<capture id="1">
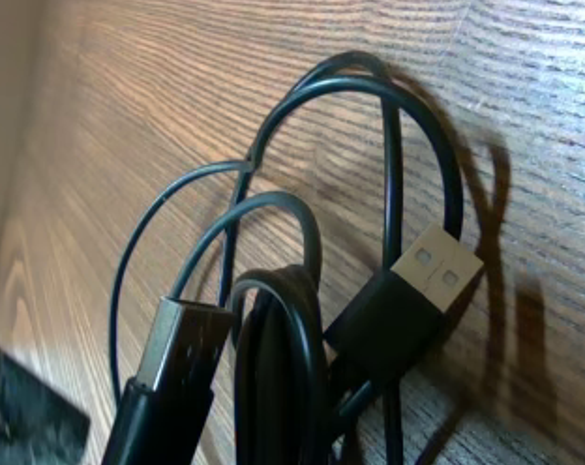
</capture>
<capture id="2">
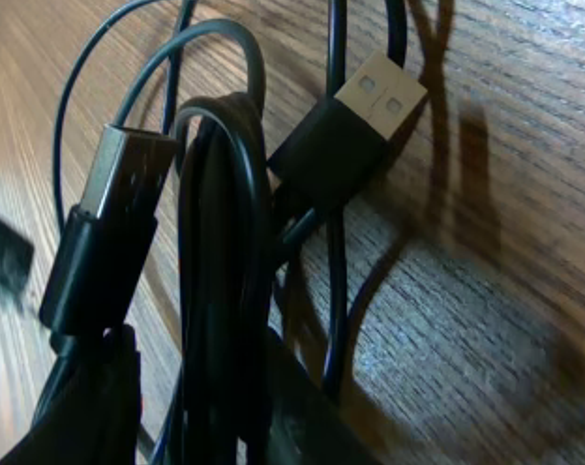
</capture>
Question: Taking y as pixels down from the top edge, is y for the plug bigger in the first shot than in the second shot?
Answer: yes

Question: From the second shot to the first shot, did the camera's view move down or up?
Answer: up

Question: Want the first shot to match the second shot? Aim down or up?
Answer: down

